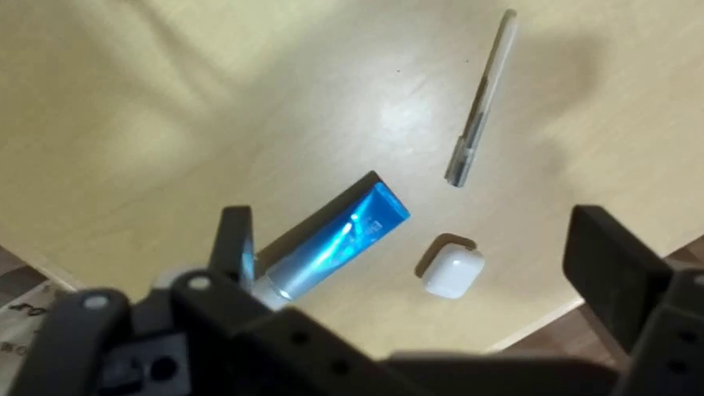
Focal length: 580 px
The estimated depth of pixel <133, 32> from the camera is 361 millimeters.
Depth-wise, of pixel <491, 24> and pixel <623, 209>, the nearer is pixel <491, 24>.
The estimated distance from pixel <307, 24> to pixel <623, 209> is 344 millimeters.
